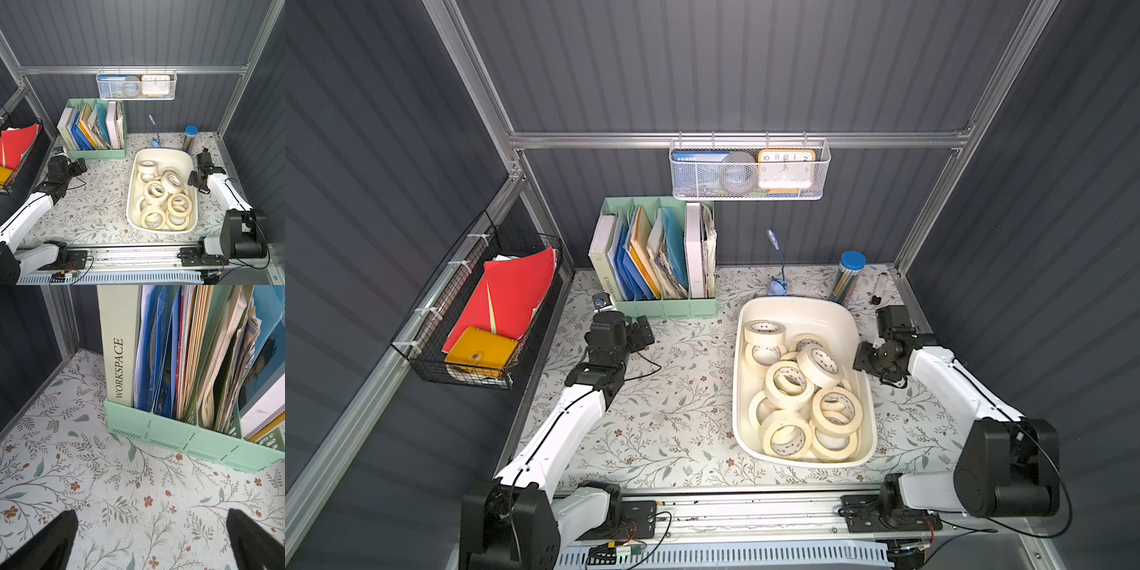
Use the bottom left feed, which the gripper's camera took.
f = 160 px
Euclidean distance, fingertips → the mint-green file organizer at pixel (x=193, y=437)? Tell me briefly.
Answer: Right now, the mint-green file organizer at pixel (x=193, y=437) is 20.9 centimeters from the gripper tips.
